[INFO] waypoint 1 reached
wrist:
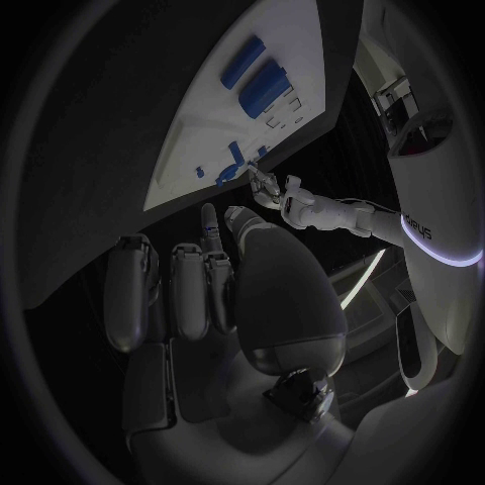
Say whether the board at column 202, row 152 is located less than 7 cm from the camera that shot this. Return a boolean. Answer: False
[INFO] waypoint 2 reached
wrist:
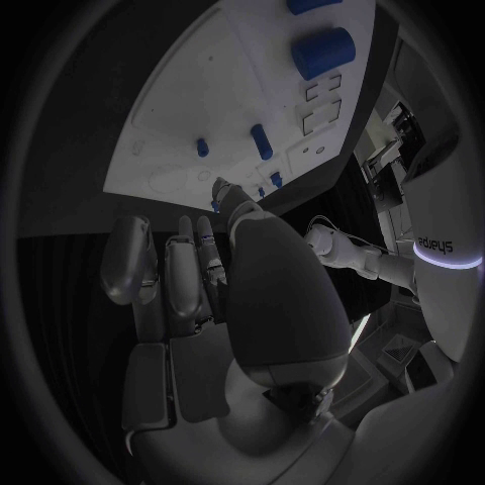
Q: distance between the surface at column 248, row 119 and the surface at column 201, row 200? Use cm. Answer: approx 18.6 cm
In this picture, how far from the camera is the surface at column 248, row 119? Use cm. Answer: Somewhere near 14.3 cm.
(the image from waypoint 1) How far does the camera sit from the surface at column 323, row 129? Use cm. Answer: The camera is 49.2 cm from the surface at column 323, row 129.
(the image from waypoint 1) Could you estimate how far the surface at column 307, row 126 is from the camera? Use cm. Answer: Estimated at 35.3 cm.
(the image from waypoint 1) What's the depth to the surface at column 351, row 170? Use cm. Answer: That's 104.0 cm.
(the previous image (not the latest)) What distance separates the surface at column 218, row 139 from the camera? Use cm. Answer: 18.6 cm from the camera.
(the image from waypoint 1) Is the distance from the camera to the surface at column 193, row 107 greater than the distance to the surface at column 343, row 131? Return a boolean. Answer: False
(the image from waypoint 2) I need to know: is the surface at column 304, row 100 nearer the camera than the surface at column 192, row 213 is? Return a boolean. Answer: True
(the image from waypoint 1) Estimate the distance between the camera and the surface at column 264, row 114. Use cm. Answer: It's roughly 17.2 cm from the lens.
